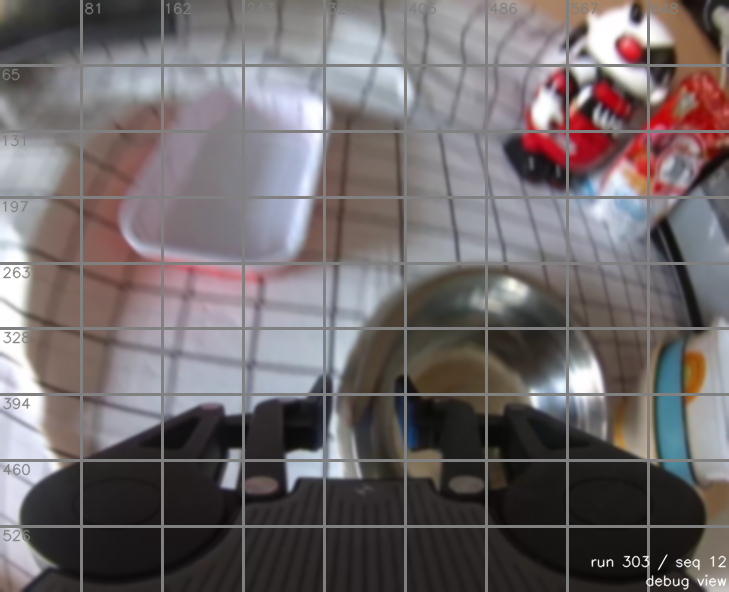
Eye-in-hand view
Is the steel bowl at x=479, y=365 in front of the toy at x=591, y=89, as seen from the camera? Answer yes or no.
yes
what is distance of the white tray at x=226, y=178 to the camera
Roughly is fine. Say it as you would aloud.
twenty-five centimetres
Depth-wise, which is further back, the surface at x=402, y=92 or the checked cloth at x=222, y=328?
the surface at x=402, y=92
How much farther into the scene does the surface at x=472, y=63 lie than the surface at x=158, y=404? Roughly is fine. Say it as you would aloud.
twelve centimetres
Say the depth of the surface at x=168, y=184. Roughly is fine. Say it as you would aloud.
twenty-two centimetres
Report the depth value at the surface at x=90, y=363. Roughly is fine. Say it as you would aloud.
seventeen centimetres
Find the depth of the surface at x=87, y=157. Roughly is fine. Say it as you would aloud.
eighteen centimetres
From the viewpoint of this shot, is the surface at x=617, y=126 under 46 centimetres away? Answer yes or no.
yes
